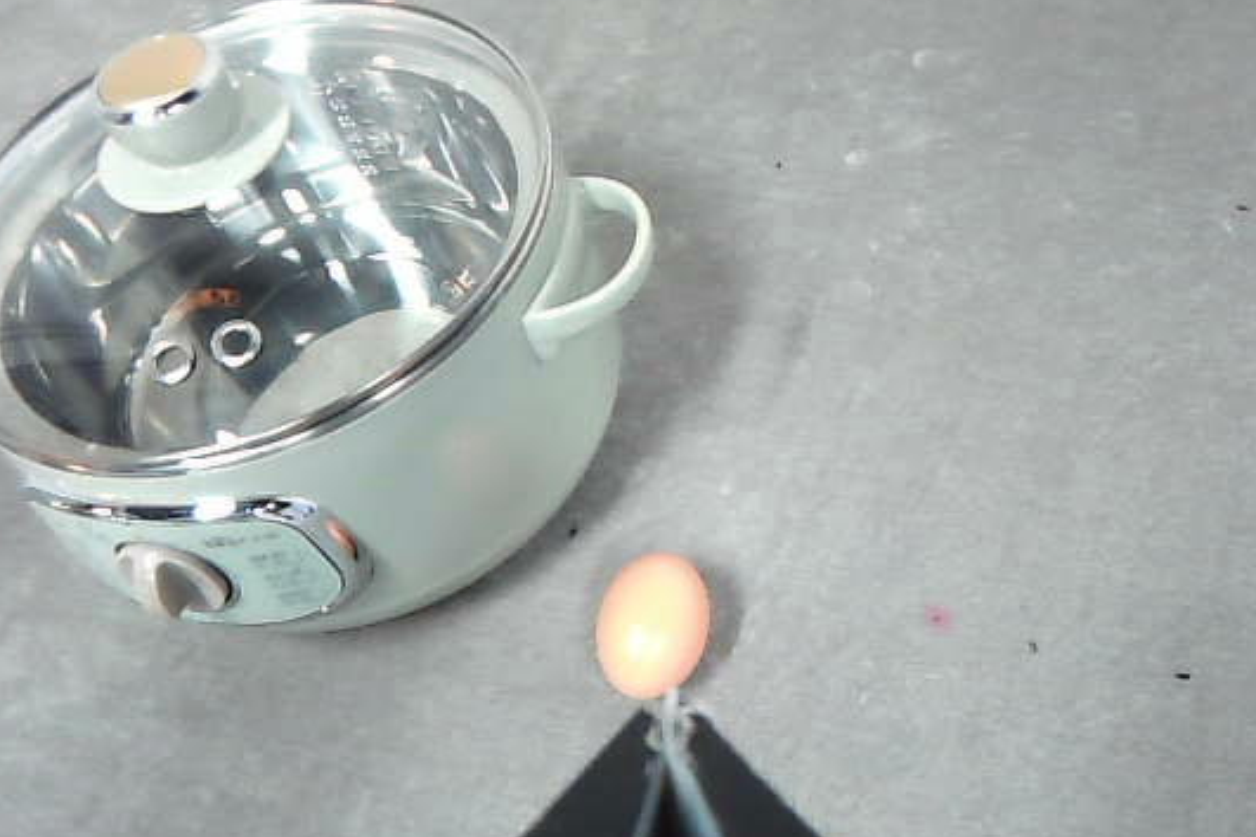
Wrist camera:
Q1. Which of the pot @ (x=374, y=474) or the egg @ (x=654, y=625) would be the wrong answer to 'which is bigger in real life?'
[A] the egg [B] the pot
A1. A

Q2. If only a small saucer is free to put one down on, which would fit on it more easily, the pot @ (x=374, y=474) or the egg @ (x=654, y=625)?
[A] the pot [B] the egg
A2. B

